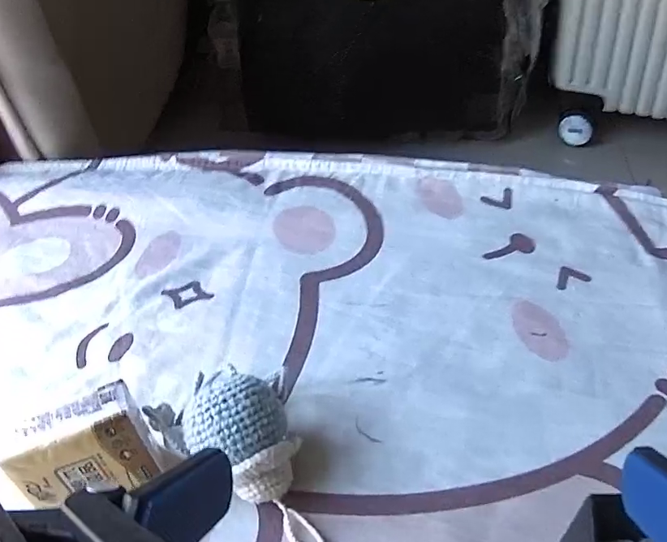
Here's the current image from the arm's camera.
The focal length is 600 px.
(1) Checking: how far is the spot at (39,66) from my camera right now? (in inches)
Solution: 19.1 in
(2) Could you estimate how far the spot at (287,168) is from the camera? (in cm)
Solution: 47.3 cm
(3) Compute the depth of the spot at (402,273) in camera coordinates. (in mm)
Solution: 387 mm
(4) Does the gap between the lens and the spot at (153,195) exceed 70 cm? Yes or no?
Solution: no
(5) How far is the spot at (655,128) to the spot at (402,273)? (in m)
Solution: 0.683 m
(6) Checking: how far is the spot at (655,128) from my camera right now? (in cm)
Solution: 84.0 cm
